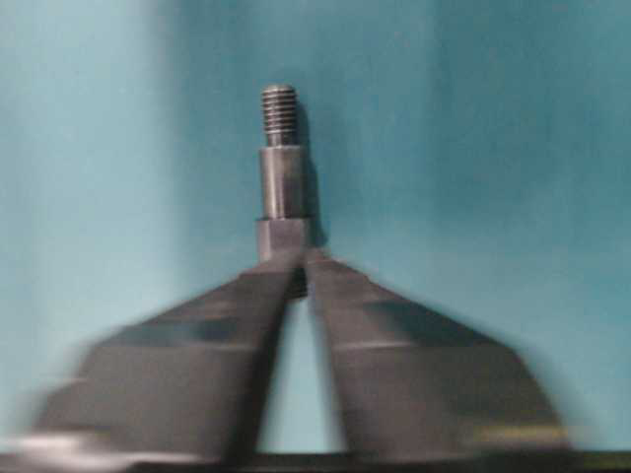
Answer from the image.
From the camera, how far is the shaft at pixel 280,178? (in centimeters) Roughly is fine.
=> 19 centimetres.
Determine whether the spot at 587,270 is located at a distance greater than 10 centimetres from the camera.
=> Yes.
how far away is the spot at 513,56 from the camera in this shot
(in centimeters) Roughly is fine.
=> 19 centimetres.
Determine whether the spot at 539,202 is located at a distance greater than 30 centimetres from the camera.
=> No.
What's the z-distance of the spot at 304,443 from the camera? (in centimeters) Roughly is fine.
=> 22 centimetres.
